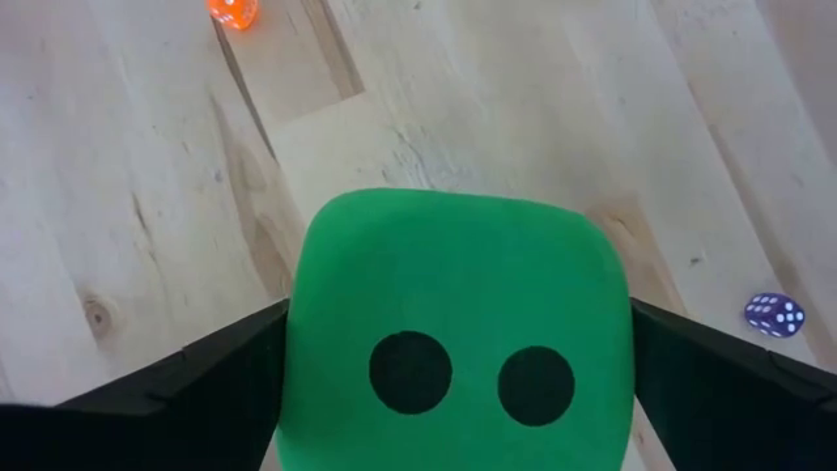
(1) distance gripper fingertips→the green die located at x=457, y=332 (millimetres)?
Solution: 15
